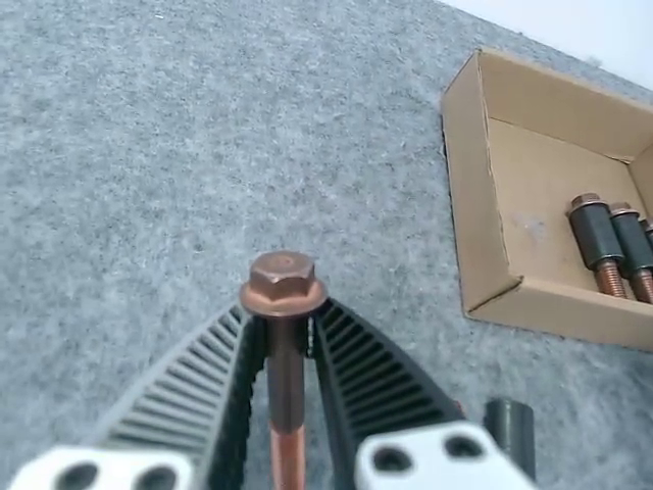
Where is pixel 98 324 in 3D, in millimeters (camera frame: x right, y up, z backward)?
(-78, -26, -159)

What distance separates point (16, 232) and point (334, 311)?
5.04 inches

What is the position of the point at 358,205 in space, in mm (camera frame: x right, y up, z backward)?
(15, 20, -212)

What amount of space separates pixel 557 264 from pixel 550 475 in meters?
0.111

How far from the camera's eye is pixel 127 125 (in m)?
0.202

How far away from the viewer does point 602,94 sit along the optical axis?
277 mm

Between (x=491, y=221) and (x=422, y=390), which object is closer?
(x=422, y=390)

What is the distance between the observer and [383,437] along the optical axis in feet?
0.256

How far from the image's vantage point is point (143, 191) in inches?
7.40

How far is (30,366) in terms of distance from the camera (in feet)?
0.483

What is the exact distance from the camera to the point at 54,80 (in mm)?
204

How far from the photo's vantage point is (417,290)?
19.8 centimetres

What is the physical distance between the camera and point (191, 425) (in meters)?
0.083

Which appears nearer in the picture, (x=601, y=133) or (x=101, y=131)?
(x=101, y=131)

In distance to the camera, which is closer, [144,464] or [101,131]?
[144,464]

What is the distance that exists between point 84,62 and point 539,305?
0.227m

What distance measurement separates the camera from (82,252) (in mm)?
170

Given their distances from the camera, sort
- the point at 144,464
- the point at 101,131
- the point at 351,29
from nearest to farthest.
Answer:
the point at 144,464 → the point at 101,131 → the point at 351,29

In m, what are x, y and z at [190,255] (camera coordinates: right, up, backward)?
(-0.053, -0.003, -0.179)

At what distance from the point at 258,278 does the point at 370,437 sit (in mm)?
46

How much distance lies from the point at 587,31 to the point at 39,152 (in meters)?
0.408

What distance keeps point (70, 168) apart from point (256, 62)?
107 millimetres

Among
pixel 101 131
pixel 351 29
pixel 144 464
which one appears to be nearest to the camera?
pixel 144 464
